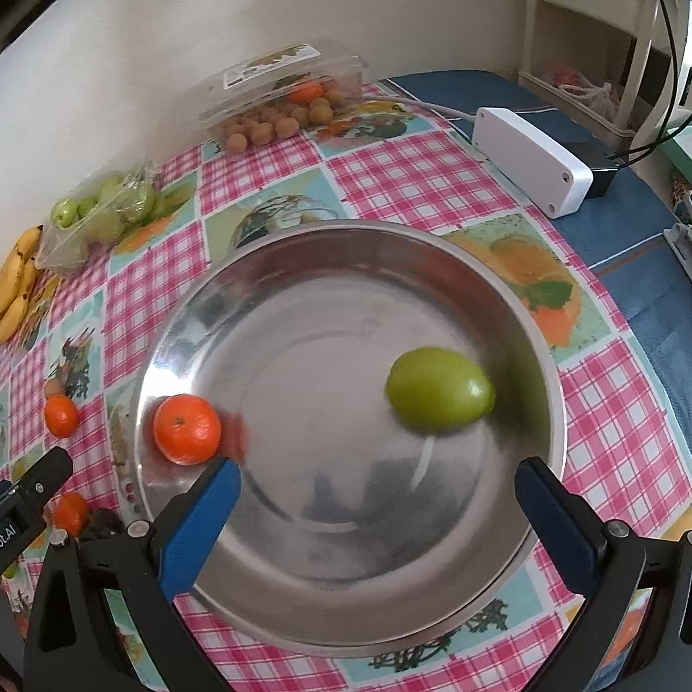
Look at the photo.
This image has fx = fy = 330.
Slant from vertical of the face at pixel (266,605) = 29°
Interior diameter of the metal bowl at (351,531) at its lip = 219 mm
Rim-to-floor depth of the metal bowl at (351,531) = 31 mm
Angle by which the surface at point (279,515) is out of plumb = 89°
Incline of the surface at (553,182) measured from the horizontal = 83°
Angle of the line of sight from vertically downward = 26°
